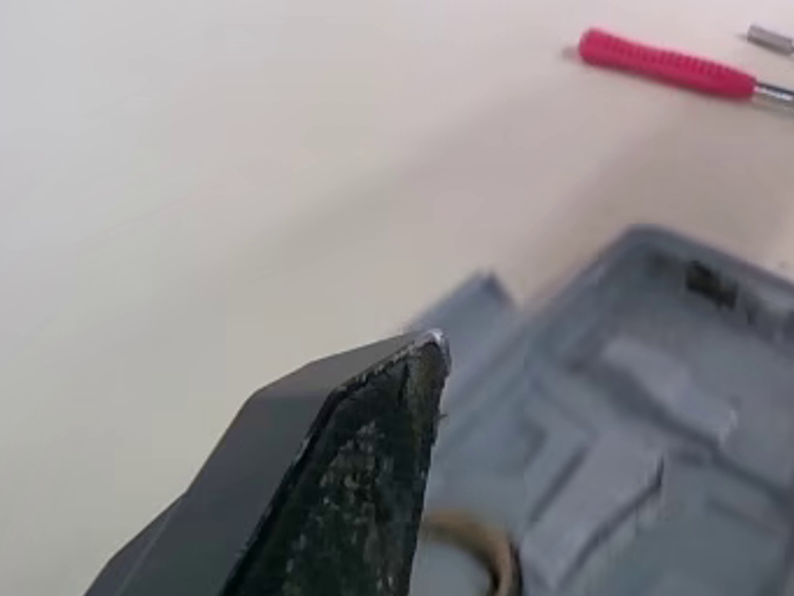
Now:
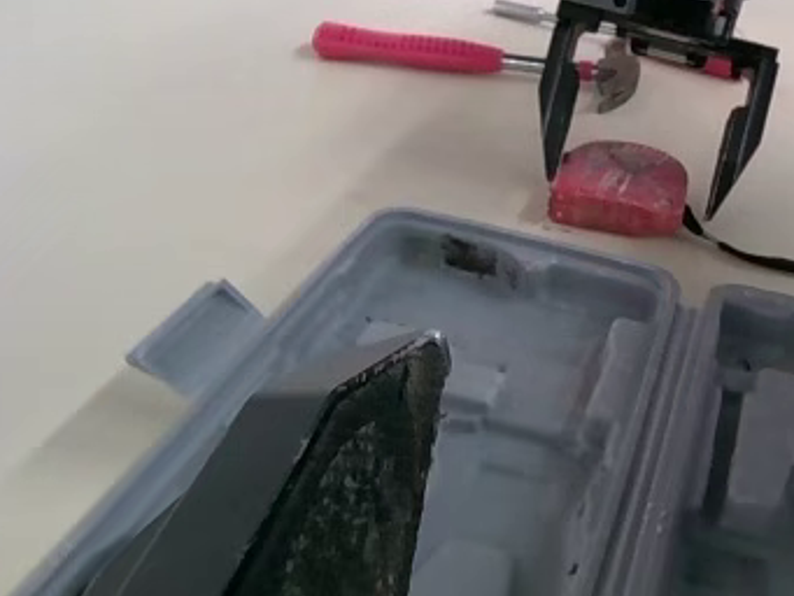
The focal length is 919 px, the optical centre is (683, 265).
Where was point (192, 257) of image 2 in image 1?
[455, 240]
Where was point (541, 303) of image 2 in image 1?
[777, 346]
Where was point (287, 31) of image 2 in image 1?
[555, 32]
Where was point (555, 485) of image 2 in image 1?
[779, 539]
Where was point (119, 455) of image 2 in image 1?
hidden
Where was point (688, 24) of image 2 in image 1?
moved
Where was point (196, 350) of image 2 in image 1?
[459, 335]
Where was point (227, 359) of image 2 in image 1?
[484, 349]
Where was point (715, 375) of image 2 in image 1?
out of view
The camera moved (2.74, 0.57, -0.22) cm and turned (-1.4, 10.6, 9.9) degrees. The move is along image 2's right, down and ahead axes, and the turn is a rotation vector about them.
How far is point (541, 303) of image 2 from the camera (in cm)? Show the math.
Same point in image 1: (777, 346)
Lens distortion: small
With the camera's turn undone = (777, 346) rotated by (1.4, -10.6, -9.9) degrees = (618, 321)
Parallax in x = 618 - 541 = 77 px
Pixels from centre = 618 - 683 = -65 px
Depth = (focal length * move right - pixels from centre * move ahead) / parallax = (919 * 2.74 - (-65) * (-0.22)) / 77 = (2518.06 - 14.3) / 77 = 2503.76 / 77 = 32.5 cm
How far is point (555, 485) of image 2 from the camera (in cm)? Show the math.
Same point in image 1: (779, 539)
Lens distortion: small
With the camera's turn undone = (779, 539) rotated by (1.4, -10.6, -9.9) degrees = (652, 507)
Parallax in x = 652 - 555 = 97 px
Pixels from centre = 652 - 683 = -31 px
Depth = (focal length * move right - pixels from centre * move ahead) / parallax = (919 * 2.74 - (-31) * (-0.22)) / 97 = (2518.06 - 6.82) / 97 = 2511.24 / 97 = 25.9 cm
